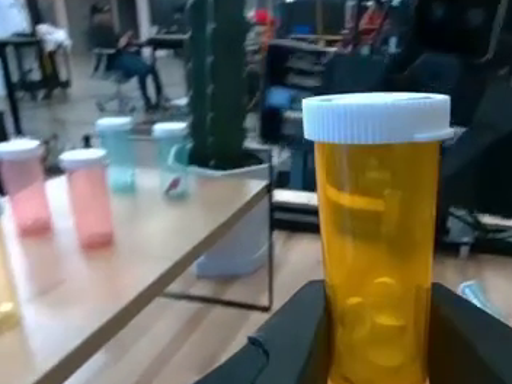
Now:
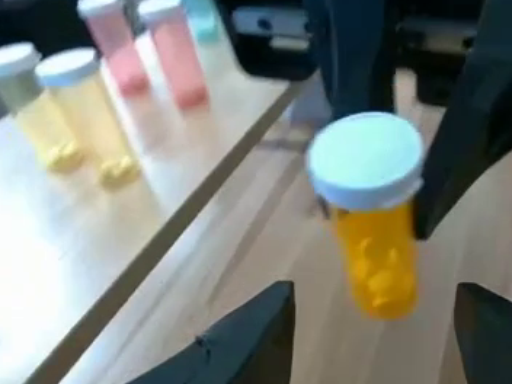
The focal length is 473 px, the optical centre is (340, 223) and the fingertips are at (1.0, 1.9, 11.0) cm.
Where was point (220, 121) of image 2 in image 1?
[125, 267]
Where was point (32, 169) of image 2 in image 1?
out of view
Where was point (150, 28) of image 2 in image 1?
[67, 172]
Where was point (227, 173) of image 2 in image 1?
[127, 320]
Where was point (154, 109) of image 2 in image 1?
[52, 252]
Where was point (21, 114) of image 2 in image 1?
out of view
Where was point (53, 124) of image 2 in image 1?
out of view
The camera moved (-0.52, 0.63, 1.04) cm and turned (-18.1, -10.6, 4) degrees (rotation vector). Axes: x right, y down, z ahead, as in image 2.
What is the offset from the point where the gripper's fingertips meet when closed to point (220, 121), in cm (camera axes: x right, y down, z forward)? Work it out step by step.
In image 1: (125, 267)
Lens distortion: small
Without the rotation = (125, 267) rotated by (18.1, 10.6, -4) degrees = (220, 129)
Shift in y = 129 - 121 = 8 px, too small to triangulate
Depth by eye ≈ 28.1 cm
Right of the camera = (x - centre x) * depth / focal length = (220 - 340) * 28.1 / 473 = -7.1 cm
Down from the camera = (y - centre y) * depth / focal length = (121 - 223) * 28.1 / 473 = -6.1 cm
Offset = (right, down, depth) - fingertips = (-7.1, -6.1, 28.1) - (1.0, 1.9, 11.0) = (-8.1, -8.0, 17.1) cm
Between the fingers? no
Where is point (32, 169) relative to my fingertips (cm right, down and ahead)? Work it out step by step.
In image 1: out of view, so can't triangulate
Depth by eye ≈ 26.3 cm
Right of the camera ≈ -17.3 cm
Down from the camera ≈ -3.0 cm
Offset = (right, down, depth) - fingertips = (-17.3, -3.0, 26.3) - (1.0, 1.9, 11.0) = (-18.3, -4.9, 15.3) cm
Between the fingers? no
